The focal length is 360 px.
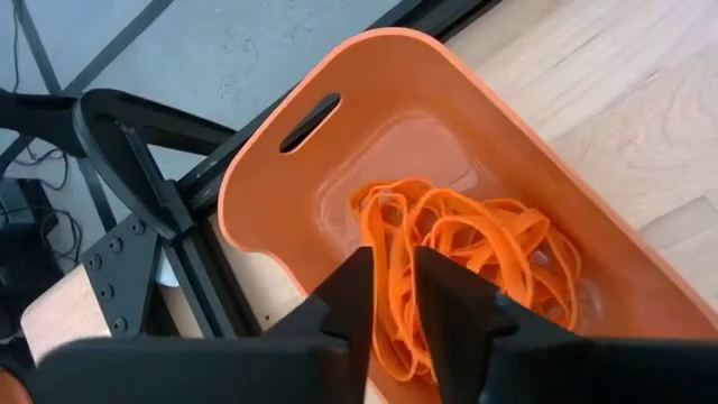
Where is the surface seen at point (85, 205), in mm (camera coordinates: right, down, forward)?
(-1101, 2, 1433)

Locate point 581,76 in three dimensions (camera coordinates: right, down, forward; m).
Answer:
(0.091, -0.053, 0.149)

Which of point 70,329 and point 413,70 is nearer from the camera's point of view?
point 413,70

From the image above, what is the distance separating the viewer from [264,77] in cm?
114.4

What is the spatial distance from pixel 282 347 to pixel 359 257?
0.062m

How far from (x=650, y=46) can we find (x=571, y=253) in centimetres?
8.7

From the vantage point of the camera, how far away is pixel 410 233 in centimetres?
14.6

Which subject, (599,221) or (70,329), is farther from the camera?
(70,329)

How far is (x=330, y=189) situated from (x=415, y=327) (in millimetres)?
76

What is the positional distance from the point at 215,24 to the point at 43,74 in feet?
3.132

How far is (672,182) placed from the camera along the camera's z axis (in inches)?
5.47

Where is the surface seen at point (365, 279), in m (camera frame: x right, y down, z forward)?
(0.001, 0.017, 0.083)

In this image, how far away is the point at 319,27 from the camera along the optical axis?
1082 millimetres

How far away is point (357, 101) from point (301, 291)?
0.264 feet

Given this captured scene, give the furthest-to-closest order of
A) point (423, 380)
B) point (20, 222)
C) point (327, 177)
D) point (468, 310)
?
point (20, 222)
point (327, 177)
point (423, 380)
point (468, 310)

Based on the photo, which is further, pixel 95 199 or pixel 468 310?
pixel 95 199

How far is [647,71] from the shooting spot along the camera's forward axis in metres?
0.142

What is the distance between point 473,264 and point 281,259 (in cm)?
7.7

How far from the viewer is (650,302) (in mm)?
121

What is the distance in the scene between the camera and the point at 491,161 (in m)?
0.156

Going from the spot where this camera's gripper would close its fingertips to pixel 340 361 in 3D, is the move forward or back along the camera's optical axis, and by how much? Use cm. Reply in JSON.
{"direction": "back", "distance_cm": 6.3}

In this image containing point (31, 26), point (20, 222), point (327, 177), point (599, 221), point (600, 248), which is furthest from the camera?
point (31, 26)

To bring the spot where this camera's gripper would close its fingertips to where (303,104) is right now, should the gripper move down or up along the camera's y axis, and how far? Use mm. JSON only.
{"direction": "up", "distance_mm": 55}

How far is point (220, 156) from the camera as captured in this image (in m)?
0.184

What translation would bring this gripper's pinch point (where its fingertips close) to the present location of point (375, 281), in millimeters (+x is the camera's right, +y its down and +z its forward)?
(-5, 13, 43)

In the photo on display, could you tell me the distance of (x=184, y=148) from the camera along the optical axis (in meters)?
0.241

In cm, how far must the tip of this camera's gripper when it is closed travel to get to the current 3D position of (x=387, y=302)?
4.7
